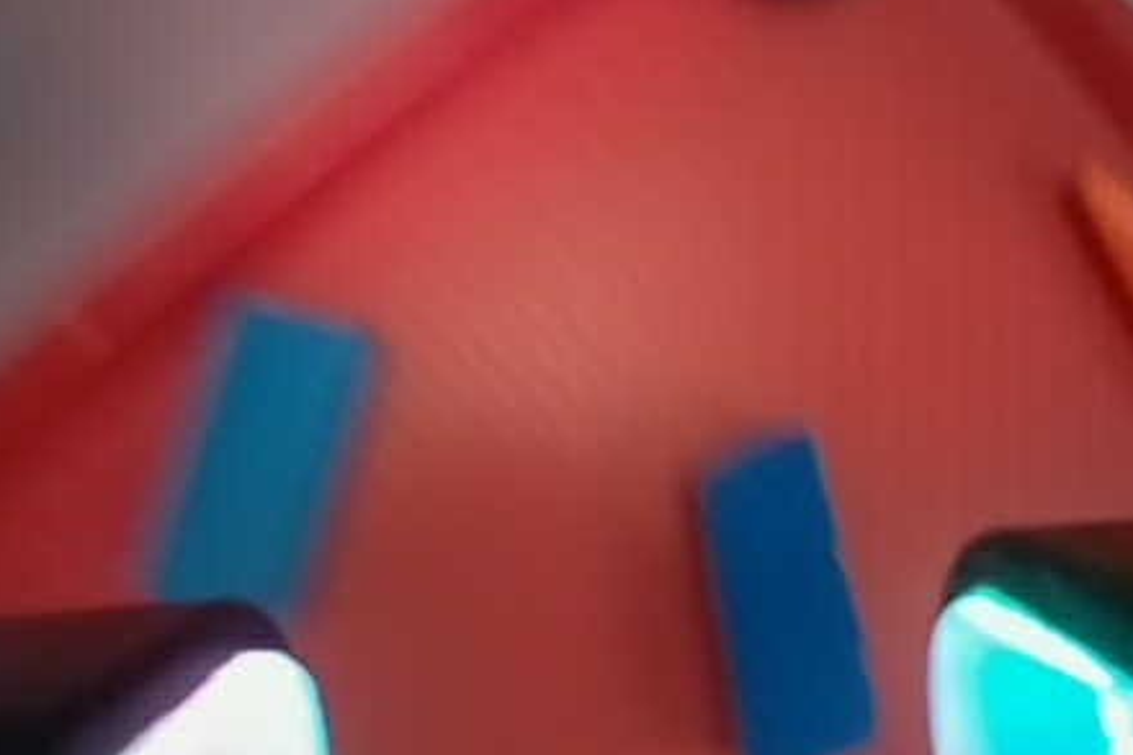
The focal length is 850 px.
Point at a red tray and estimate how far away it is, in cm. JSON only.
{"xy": [647, 210], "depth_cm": 18.4}
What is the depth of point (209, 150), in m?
0.17
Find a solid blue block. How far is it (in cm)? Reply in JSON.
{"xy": [802, 694], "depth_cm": 17.0}
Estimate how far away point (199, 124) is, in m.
0.16
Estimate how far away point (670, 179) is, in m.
0.18
